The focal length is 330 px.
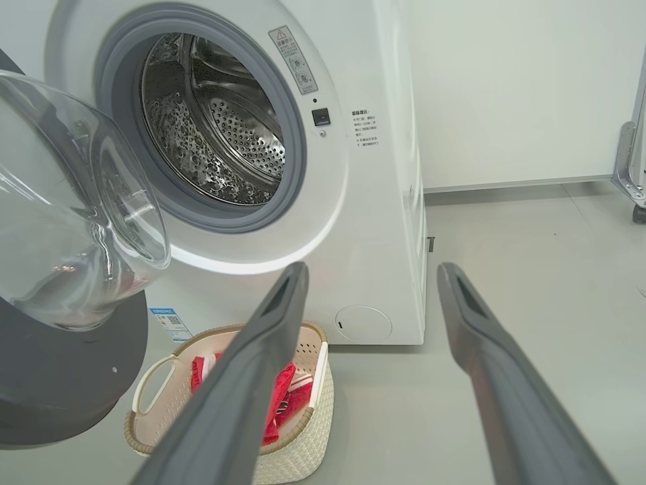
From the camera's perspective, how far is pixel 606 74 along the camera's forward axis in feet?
2.215

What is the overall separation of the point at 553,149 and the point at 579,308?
465 millimetres

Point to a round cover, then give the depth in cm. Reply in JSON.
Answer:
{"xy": [363, 322], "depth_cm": 56.6}

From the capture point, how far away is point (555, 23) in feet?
2.142

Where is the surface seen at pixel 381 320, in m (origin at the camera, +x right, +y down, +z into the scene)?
(0.098, 0.131, 0.551)

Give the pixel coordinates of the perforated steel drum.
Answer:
(225, 135)

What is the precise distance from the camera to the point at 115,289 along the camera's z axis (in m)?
0.292

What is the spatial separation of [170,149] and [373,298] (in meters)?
0.391

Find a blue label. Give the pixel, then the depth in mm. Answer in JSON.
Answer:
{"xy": [167, 324], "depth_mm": 731}

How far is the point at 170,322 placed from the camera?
72.4 centimetres

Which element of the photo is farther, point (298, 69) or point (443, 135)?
point (443, 135)

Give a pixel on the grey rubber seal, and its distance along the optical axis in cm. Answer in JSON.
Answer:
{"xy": [292, 135], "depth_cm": 42.5}

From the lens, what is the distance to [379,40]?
335mm

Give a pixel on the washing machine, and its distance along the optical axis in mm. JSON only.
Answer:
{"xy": [374, 222], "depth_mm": 453}

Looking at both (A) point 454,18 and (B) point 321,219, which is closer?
(B) point 321,219

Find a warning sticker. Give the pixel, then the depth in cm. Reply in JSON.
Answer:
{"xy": [292, 50], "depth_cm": 36.8}

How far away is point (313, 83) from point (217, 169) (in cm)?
22.3

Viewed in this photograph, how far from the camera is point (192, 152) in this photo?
529 millimetres

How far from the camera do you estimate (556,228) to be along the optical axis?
76.4cm

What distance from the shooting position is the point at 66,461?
0.587 m

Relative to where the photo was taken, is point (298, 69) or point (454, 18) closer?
point (298, 69)

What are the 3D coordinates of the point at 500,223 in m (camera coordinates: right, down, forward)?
(0.483, -0.052, 0.855)

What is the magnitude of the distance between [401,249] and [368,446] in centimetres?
28.2
